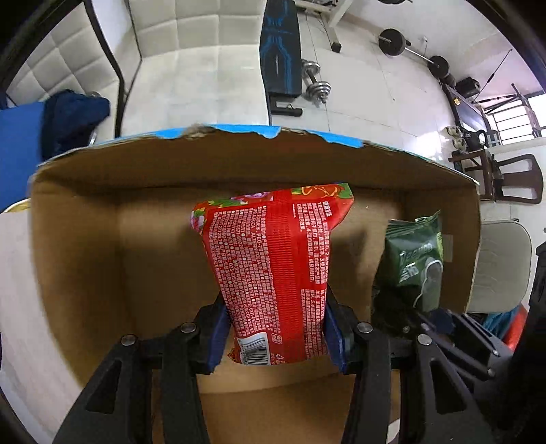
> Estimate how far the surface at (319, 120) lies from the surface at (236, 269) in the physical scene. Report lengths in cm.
111 cm.
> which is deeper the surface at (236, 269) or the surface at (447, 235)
The surface at (447, 235).
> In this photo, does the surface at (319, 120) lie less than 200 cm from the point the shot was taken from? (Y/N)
Y.
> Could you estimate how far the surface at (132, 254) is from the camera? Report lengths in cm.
16 cm.
